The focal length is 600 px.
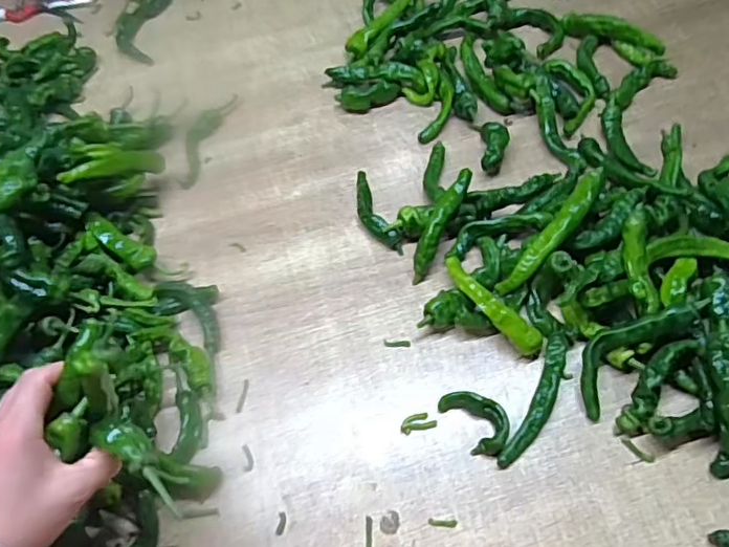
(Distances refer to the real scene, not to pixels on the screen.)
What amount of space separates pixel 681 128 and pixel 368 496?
55.5 cm

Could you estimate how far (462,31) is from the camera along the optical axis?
2.765 feet

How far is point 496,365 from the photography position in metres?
0.60

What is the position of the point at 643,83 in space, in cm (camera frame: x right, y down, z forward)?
(35.4, -24.1, 76.8)

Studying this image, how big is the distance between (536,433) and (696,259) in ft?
0.79

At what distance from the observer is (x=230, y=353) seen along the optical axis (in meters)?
0.62

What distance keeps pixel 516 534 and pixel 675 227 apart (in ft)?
1.22

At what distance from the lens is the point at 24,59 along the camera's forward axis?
0.84 m

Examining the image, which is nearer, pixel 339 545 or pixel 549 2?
pixel 339 545

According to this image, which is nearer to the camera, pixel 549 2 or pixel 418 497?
pixel 418 497

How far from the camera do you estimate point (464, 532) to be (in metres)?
0.52

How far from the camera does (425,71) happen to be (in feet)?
2.52

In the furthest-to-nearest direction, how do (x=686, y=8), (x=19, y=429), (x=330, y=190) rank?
(x=686, y=8)
(x=330, y=190)
(x=19, y=429)

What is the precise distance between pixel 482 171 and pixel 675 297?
0.840 feet

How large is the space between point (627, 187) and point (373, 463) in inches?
15.86

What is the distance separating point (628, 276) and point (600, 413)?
0.13m

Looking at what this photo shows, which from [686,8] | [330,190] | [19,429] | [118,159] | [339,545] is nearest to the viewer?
[19,429]

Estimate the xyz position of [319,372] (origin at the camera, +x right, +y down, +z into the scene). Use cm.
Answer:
(-4.4, 9.7, 59.4)

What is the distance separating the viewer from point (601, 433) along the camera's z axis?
550 millimetres

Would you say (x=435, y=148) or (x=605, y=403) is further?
(x=435, y=148)

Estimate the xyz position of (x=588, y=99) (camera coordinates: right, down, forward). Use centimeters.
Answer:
(27.7, -21.6, 75.2)

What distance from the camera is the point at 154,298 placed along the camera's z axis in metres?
0.63

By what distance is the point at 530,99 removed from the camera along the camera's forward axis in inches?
28.96
